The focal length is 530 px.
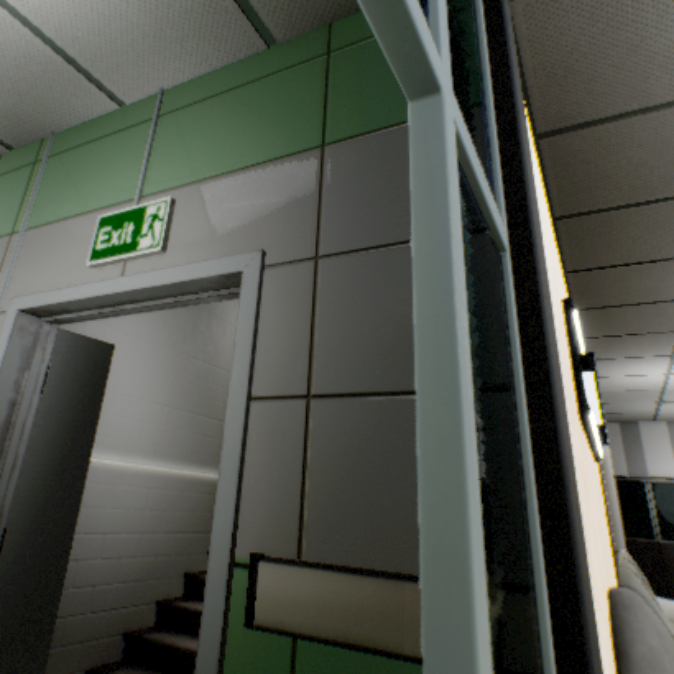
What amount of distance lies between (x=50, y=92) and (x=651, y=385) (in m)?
8.74

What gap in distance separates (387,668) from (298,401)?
73 centimetres

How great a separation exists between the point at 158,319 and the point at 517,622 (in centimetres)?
406

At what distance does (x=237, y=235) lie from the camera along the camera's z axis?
2.09 metres

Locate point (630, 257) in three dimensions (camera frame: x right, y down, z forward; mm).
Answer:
(2341, -674, 4383)

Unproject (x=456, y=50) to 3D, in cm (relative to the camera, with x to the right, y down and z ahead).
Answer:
(31, -75, 131)

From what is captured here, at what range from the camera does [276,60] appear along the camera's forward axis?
231 centimetres

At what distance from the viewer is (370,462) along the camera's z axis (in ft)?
5.25

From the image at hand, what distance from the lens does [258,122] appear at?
2.24 metres

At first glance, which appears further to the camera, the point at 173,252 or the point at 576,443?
the point at 576,443

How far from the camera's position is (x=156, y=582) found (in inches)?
175

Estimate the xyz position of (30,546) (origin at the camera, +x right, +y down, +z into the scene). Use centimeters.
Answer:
(-149, 99, 258)

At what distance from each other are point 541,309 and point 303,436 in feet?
2.63

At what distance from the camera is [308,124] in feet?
6.90

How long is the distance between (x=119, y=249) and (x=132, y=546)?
2814mm

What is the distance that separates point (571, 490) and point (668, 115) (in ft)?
7.91

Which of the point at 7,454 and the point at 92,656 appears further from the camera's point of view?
the point at 92,656

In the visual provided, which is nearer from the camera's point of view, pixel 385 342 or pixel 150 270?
pixel 385 342

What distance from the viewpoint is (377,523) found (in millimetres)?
1546

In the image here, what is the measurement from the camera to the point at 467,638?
69 centimetres

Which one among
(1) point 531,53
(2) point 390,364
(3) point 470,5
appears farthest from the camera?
(1) point 531,53

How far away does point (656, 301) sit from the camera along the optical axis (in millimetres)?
5297

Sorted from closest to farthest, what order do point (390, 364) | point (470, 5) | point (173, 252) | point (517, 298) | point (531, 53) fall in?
point (517, 298)
point (390, 364)
point (470, 5)
point (173, 252)
point (531, 53)
